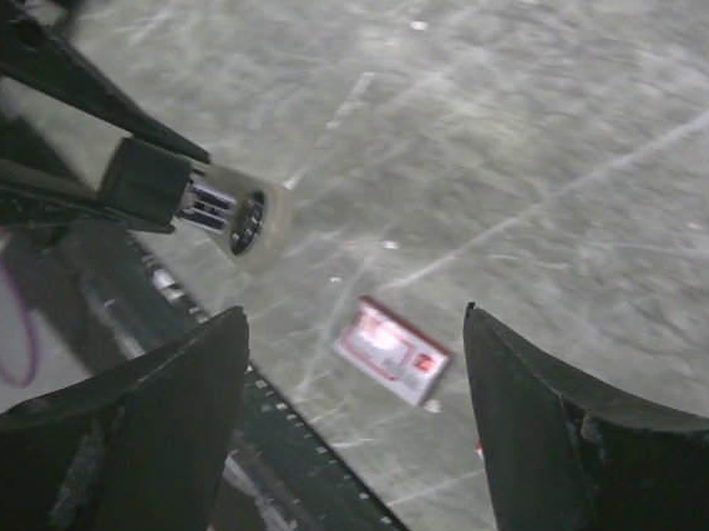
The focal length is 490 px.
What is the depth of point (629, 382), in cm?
27.1
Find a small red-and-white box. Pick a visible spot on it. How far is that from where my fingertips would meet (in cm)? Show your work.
Where the fingertips would meet: pixel (355, 317), depth ≈ 14.9 cm
Small red-and-white box: pixel (386, 347), depth ≈ 31.0 cm
Ahead = object depth − fingertip depth = 31.0 − 14.9 = 16.1 cm
Right of the fingertips ≈ 1.4 cm
Down from the fingertips ≈ 3.8 cm
Distance = √(ahead² + right² + down²) = √(16.1² + 1.4² + 3.8²) = 16.6 cm
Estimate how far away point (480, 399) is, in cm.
11.7
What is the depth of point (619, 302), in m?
0.27
